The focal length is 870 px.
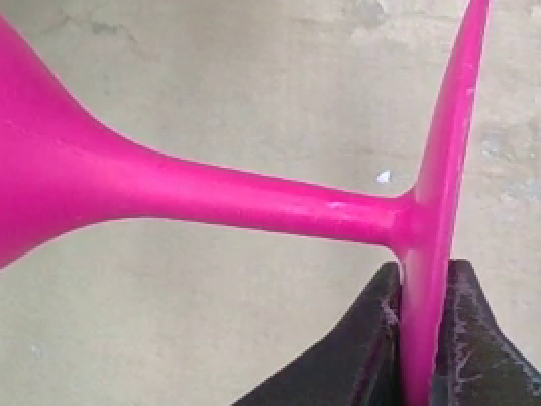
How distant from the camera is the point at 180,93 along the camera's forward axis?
0.402m

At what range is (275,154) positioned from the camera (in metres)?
0.373

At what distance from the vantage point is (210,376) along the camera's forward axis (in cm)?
34.6

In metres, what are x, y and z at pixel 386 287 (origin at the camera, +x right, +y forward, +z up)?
(0.018, 0.135, -0.013)

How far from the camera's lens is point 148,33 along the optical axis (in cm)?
42.2

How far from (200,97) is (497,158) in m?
0.136

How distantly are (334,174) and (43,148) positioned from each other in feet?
0.774

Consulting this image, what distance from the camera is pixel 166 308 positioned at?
0.363 m

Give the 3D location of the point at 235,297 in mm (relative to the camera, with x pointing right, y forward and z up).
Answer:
(-12, 354, -36)

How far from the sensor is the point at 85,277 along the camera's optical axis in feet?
1.253

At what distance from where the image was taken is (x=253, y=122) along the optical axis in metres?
0.383

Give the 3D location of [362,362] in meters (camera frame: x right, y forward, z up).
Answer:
(0.011, 0.102, -0.018)

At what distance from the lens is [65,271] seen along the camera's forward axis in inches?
15.21

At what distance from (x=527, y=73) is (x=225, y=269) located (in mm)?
146

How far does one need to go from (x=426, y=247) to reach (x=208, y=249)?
25.6 cm

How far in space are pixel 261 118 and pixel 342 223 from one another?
258 millimetres

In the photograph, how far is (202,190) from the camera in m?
0.132

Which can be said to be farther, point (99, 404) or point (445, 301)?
point (99, 404)

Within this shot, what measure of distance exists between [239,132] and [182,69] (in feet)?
0.150
